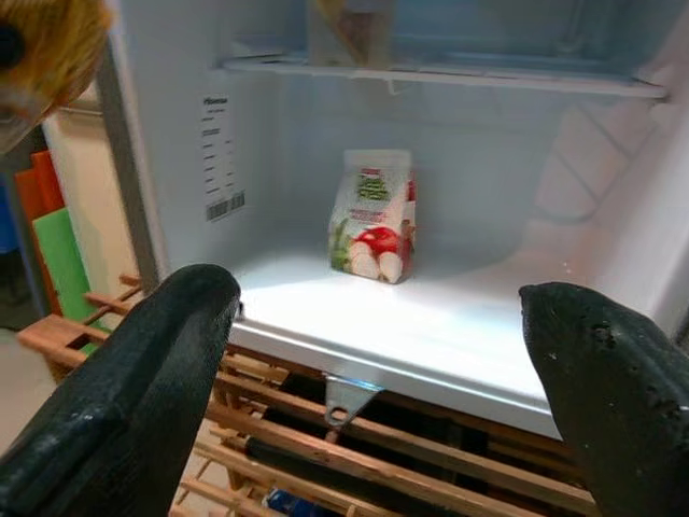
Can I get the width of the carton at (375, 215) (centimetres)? About 7.8 cm.
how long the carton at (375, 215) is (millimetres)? About 120 mm.
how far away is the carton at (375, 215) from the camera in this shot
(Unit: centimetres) About 39.5 cm.
